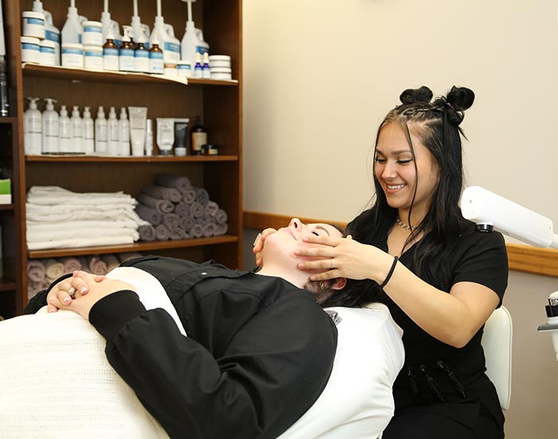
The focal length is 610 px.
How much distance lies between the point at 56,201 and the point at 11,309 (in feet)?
1.67

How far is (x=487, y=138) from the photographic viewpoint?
83.9 inches

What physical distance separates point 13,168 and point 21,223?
0.23 m

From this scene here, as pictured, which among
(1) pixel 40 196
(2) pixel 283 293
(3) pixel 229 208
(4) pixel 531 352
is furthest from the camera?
(3) pixel 229 208

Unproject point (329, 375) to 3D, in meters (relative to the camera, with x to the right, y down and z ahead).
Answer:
(0.10, 0.29, 1.15)

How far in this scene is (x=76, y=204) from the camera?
2809 mm

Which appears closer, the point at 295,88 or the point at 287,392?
the point at 287,392

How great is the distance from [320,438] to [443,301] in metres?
0.43

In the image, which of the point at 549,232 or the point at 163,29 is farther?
the point at 163,29

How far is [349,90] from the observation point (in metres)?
2.68

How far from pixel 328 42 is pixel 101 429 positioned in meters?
2.20

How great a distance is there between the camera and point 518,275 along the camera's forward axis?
207 centimetres

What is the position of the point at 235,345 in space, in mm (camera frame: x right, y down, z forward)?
(-78, 227, 1101)

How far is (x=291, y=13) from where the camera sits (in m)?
3.01

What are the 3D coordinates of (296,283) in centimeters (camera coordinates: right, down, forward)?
(4, 15, 145)

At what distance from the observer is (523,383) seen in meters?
2.07

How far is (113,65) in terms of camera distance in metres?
2.77

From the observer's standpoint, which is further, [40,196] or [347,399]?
[40,196]

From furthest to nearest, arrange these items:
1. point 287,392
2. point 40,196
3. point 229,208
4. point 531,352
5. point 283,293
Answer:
point 229,208 → point 40,196 → point 531,352 → point 283,293 → point 287,392

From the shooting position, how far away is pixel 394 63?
2.45 meters

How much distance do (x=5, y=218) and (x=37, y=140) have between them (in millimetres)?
368

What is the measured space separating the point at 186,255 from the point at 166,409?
99.2 inches

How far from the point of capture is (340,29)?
2.72m
